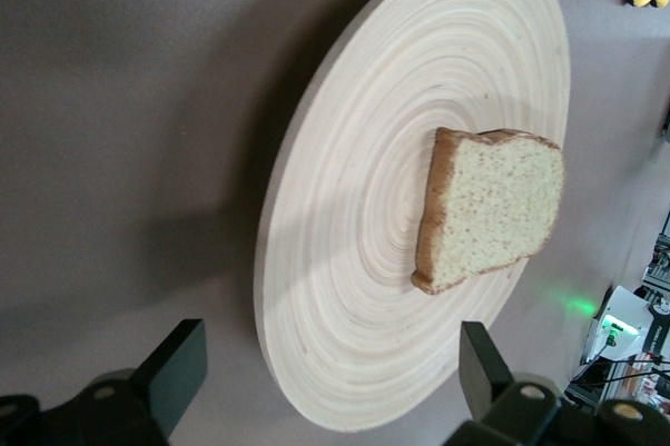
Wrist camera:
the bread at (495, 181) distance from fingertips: 7.7 in
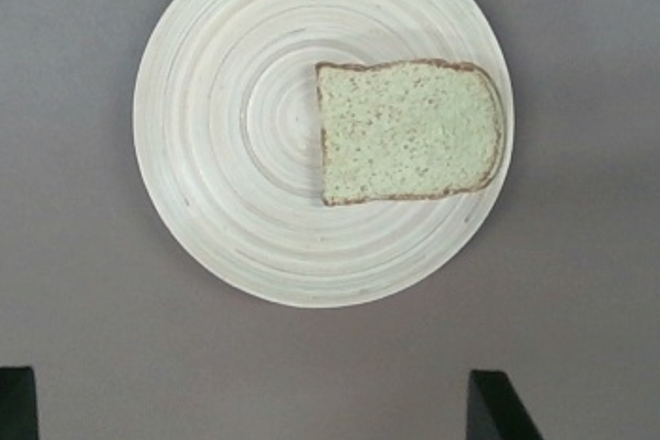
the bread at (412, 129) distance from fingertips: 16.8 in
